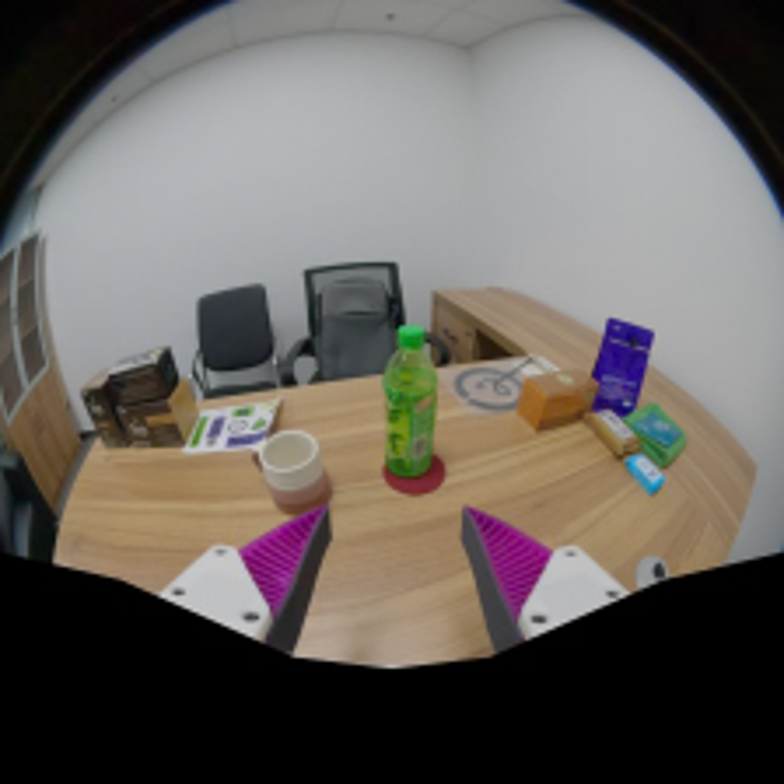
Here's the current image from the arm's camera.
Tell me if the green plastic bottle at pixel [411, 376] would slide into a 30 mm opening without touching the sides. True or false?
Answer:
false
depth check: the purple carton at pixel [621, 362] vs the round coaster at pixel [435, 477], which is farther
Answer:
purple carton
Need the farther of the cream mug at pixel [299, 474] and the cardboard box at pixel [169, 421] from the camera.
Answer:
cardboard box
